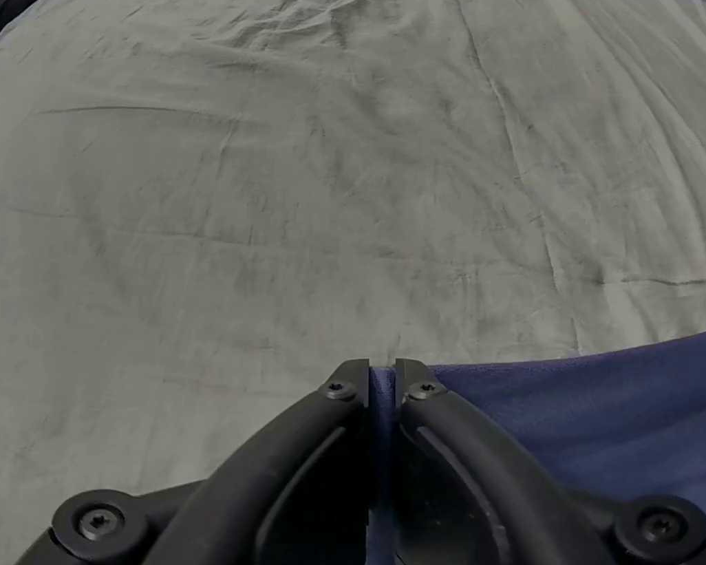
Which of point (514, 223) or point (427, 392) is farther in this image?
point (514, 223)

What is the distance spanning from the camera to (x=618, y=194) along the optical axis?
0.228 metres

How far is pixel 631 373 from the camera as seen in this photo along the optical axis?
0.458 ft

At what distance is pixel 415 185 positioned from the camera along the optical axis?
23.6cm

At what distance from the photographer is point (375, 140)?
10.15 inches

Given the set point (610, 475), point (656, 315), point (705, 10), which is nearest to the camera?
point (610, 475)

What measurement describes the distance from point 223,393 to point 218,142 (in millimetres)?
178

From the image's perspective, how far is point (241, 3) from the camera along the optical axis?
0.393 meters

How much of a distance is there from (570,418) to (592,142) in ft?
0.729

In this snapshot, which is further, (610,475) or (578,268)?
(578,268)

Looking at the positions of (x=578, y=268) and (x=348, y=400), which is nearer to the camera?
(x=348, y=400)

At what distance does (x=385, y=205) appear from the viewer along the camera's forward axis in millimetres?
229

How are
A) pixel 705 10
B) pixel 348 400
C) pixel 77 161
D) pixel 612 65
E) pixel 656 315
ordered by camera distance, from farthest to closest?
1. pixel 705 10
2. pixel 612 65
3. pixel 77 161
4. pixel 656 315
5. pixel 348 400

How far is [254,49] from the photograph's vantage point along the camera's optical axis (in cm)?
32.6

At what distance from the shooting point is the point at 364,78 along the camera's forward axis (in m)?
0.295

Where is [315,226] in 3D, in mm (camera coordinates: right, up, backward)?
(-22, 32, -223)

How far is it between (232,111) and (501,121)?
0.211 metres

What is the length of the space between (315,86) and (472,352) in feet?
0.784

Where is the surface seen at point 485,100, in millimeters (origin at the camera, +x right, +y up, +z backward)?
(107, 143, -278)

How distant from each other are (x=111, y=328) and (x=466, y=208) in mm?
217

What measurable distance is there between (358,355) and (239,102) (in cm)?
22.3

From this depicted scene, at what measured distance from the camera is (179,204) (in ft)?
0.771

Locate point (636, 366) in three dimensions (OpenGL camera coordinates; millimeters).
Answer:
(120, -43, -140)
